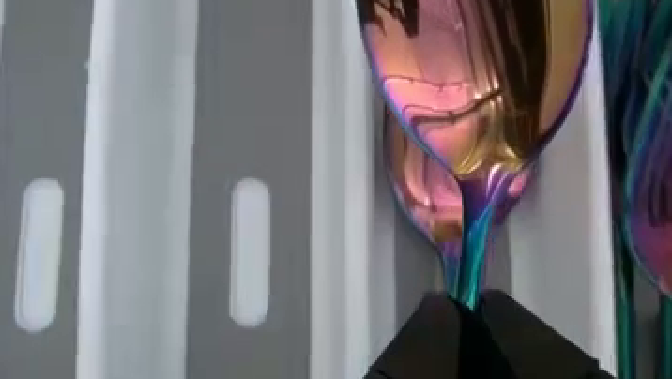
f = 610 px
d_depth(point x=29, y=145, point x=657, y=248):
24 millimetres
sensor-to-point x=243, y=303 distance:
175 millimetres
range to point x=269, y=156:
183 millimetres
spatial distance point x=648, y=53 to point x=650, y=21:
10 millimetres
